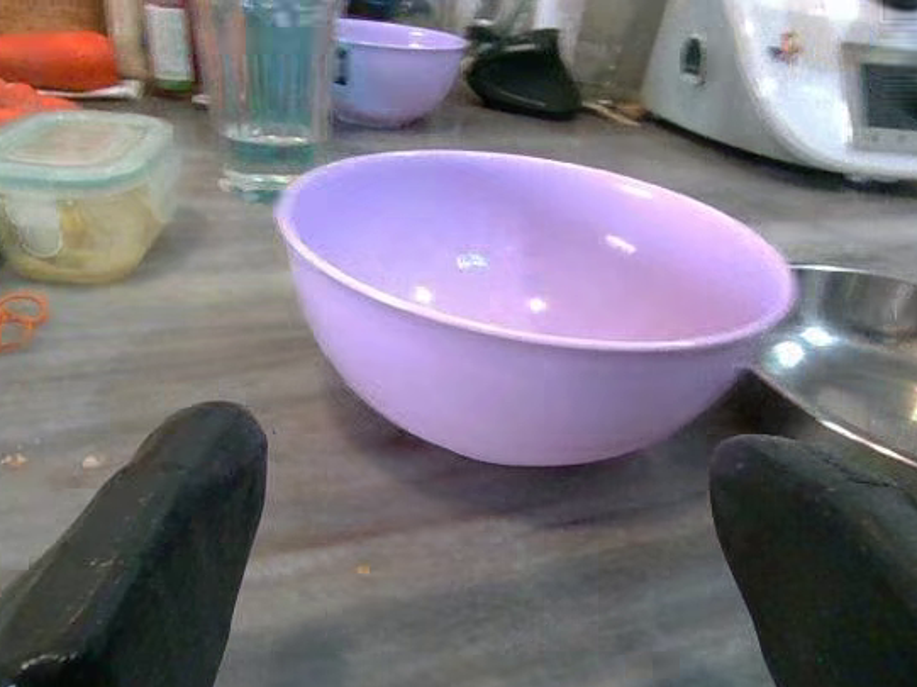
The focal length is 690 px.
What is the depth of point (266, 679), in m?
0.140
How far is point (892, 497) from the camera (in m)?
0.074
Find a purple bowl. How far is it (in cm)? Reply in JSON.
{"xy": [534, 312], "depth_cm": 25.2}
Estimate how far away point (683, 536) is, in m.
0.186
